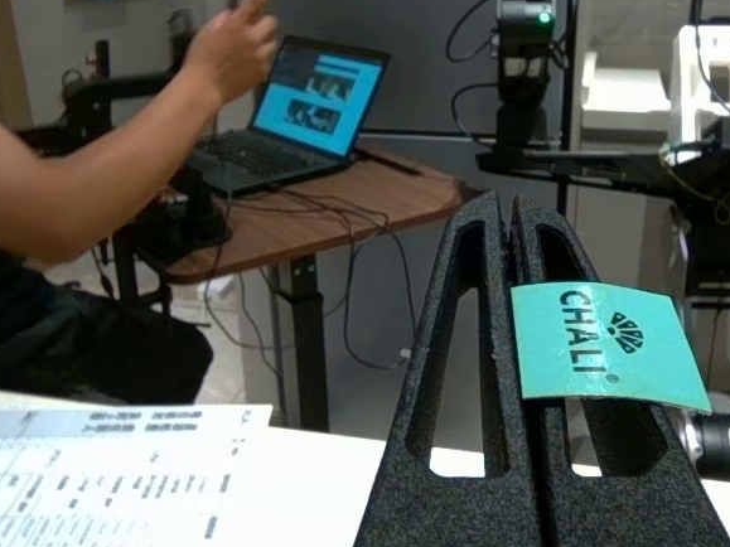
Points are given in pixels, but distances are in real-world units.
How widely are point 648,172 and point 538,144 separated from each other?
21.4 cm

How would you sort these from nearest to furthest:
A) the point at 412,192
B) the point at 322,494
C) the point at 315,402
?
the point at 322,494
the point at 412,192
the point at 315,402

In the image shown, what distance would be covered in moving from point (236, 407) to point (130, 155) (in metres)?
0.367

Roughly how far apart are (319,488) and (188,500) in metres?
0.083

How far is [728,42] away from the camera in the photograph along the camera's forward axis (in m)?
1.294

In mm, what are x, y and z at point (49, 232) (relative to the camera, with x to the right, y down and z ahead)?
(-316, -42, 859)

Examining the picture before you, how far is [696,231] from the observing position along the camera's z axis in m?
1.229

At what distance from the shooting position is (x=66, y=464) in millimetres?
579

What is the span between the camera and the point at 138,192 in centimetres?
89.5

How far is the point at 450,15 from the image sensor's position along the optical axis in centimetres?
155.5

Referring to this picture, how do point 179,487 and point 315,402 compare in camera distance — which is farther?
point 315,402

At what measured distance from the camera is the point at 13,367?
0.956 m

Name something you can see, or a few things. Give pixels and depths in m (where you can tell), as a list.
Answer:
- paper sheet [5,521]: 0.526 m
- teal tea bag tag [604,348]

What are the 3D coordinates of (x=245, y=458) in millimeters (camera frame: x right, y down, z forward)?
(-81, 127, 576)

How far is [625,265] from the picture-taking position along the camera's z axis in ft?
5.681

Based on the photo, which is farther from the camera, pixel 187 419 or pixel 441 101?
pixel 441 101

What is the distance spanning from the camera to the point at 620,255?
1733mm

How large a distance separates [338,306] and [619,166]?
0.805 m
